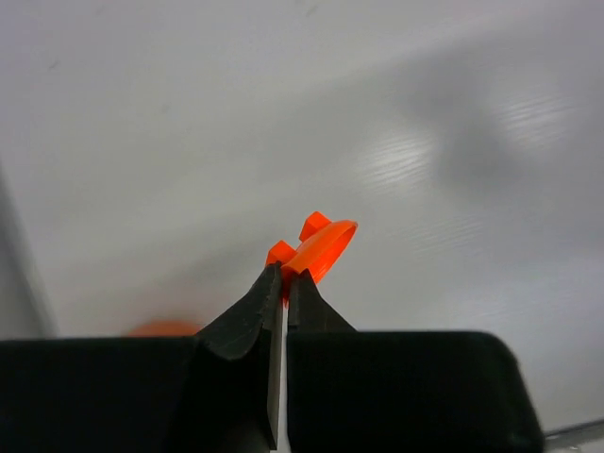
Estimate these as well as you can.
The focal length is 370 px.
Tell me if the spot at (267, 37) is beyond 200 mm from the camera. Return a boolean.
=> true
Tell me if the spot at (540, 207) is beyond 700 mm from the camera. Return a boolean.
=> false
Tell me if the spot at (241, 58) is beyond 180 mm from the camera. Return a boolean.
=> true
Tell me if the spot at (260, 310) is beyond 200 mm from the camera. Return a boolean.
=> false
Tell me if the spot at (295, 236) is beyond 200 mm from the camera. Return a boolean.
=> true
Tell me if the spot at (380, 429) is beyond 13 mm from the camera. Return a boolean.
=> true
